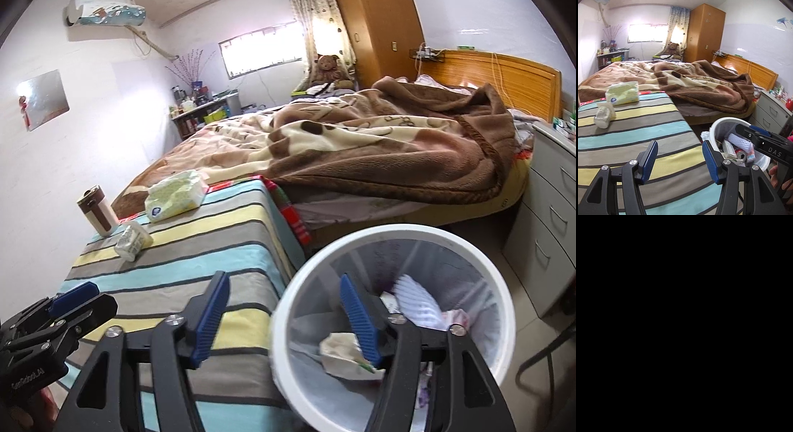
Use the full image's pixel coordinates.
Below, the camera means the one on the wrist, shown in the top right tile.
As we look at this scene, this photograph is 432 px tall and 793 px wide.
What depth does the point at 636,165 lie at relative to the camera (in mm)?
63

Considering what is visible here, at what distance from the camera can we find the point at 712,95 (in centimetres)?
61.4

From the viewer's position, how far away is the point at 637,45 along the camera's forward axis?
198.0cm

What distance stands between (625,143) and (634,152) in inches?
1.44

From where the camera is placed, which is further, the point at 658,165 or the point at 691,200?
the point at 658,165

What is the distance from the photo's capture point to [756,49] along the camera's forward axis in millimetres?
1105

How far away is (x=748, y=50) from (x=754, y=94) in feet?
3.00

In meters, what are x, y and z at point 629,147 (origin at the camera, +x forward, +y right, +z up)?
(0.199, -0.132, -0.093)

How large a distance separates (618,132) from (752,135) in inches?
11.95

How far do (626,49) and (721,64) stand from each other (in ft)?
7.25

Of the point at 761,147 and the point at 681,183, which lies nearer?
the point at 761,147

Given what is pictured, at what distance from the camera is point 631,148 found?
0.20 m

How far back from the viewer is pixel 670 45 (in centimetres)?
214.3

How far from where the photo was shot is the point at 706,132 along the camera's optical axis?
0.34m

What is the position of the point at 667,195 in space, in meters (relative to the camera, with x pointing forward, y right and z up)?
(0.129, -0.032, -0.157)

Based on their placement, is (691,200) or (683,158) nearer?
(691,200)

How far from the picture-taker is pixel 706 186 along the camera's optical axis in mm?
155
